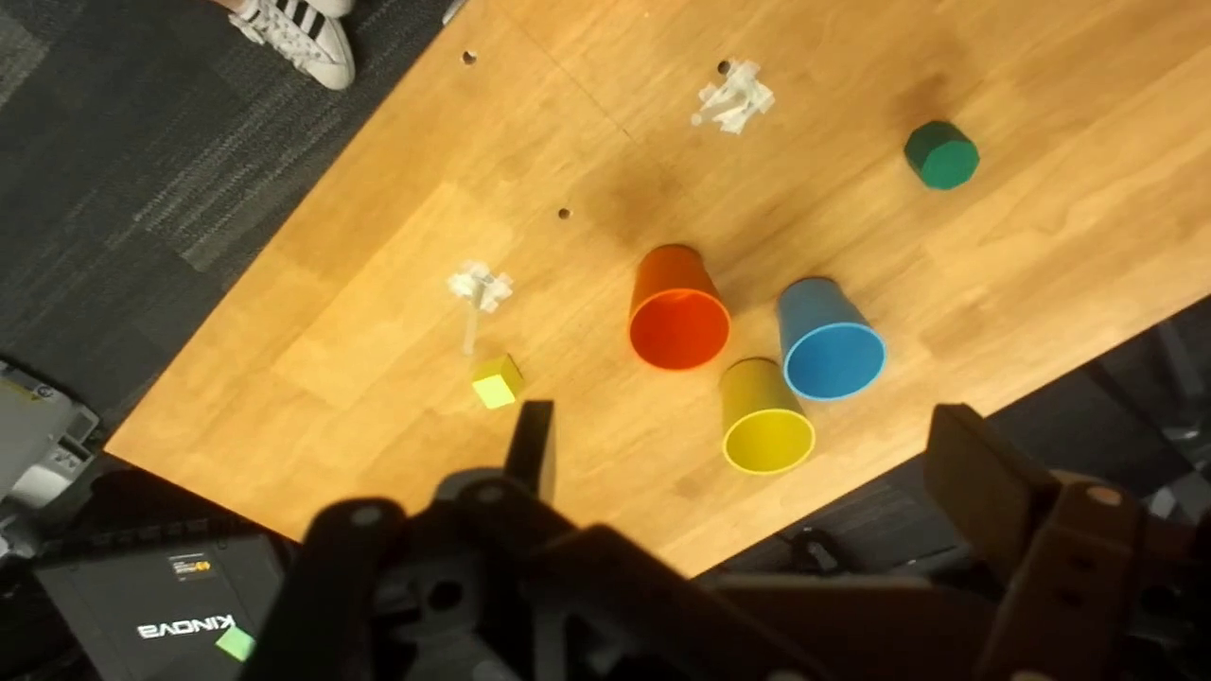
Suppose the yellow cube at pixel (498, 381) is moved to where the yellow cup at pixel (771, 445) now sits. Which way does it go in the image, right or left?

right

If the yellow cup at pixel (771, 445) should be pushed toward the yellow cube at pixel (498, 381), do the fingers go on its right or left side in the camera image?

right

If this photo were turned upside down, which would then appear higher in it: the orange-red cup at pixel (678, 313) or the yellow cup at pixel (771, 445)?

the yellow cup

